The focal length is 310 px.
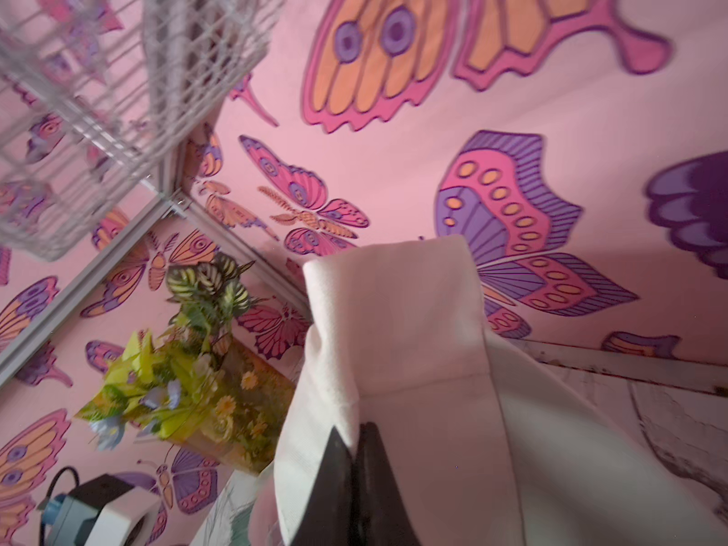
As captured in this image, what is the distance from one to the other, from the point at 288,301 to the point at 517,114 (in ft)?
1.997

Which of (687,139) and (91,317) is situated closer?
(687,139)

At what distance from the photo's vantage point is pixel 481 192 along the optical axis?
0.226 m

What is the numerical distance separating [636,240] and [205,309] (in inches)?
20.51

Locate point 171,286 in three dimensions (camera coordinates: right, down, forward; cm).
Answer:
(-28.7, 1.8, 44.6)

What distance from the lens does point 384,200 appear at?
0.293 metres

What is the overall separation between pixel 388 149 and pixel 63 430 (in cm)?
66.9

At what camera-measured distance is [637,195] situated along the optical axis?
0.174 metres

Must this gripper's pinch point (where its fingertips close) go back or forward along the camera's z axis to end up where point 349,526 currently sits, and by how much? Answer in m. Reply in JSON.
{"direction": "back", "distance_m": 0.030}

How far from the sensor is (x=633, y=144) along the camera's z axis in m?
0.156

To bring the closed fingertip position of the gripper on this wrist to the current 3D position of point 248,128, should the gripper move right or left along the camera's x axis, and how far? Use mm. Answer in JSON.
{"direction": "left", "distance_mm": 121}

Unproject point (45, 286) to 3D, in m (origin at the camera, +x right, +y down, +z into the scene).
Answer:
(-0.533, 0.022, 0.491)

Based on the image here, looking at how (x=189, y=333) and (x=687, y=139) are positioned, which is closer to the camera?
(x=687, y=139)

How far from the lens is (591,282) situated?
0.237 m

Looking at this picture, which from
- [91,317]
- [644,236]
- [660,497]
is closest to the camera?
[660,497]

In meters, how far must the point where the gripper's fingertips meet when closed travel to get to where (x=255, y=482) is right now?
0.491

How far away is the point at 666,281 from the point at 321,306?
0.232 meters

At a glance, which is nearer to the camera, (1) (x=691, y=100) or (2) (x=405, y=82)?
(1) (x=691, y=100)

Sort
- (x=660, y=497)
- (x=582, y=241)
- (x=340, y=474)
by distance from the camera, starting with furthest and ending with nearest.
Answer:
(x=582, y=241), (x=660, y=497), (x=340, y=474)

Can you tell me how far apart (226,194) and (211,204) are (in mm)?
96

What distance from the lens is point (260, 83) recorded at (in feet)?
0.848

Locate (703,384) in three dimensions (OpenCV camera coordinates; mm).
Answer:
(237, 73, 226)

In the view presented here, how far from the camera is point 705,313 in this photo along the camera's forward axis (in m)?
0.206

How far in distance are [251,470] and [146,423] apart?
19.4cm

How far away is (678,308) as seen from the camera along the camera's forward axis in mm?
215

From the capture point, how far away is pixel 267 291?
69.4cm

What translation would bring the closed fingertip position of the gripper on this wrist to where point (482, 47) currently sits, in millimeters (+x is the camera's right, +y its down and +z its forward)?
(63, -156, 61)
